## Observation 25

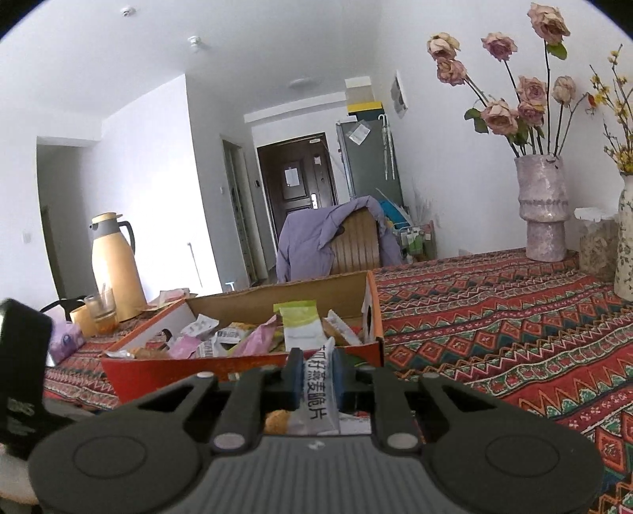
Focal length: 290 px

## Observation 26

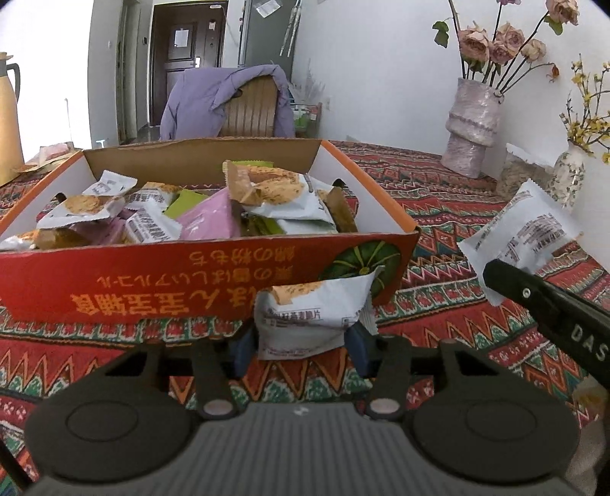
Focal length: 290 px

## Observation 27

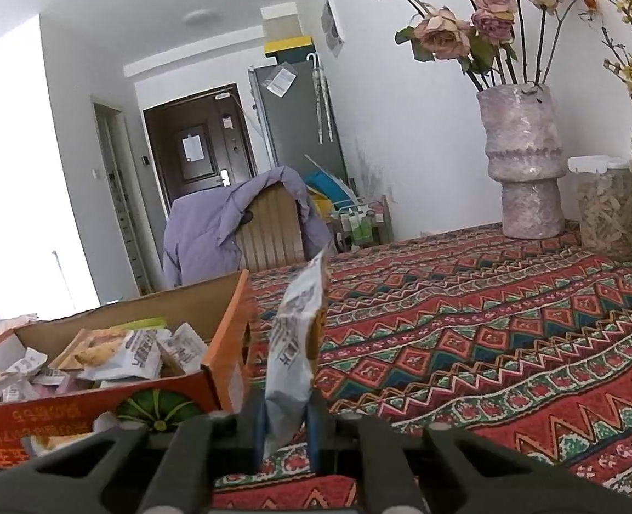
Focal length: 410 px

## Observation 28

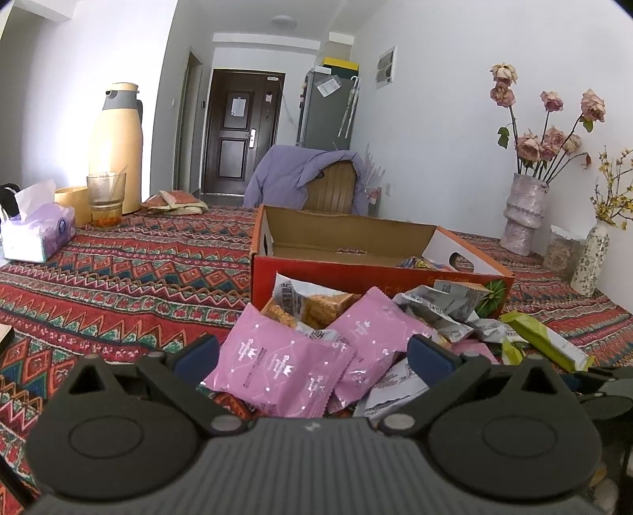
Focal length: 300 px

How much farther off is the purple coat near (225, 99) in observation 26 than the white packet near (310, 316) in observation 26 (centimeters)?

85.0

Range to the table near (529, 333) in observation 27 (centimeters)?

30.1

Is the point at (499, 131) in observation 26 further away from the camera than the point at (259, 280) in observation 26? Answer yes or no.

Yes.

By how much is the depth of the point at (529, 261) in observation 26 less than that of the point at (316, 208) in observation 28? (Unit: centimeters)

120.1

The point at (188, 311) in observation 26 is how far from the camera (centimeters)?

17.4

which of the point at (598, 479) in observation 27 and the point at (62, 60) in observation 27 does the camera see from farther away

point at (62, 60) in observation 27

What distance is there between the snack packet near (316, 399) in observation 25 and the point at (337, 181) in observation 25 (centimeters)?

485.8

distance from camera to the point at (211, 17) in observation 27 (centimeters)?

353.2

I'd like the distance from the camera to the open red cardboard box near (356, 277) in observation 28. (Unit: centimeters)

28.5

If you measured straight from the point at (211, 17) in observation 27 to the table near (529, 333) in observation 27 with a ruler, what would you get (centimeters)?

426.1

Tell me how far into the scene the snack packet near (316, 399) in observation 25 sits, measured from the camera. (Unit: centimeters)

11.8

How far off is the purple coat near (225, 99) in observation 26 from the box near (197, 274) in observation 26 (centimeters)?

106.6

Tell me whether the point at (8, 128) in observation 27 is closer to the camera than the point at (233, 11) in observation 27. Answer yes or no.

Yes.

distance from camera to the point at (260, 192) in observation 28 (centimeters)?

129.8

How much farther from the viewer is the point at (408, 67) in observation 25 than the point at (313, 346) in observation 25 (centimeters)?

119.7

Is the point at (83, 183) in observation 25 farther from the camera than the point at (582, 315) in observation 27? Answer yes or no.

Yes.

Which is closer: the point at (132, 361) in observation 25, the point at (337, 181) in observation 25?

point at (132, 361) in observation 25

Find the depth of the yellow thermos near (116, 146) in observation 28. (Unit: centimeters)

51.1

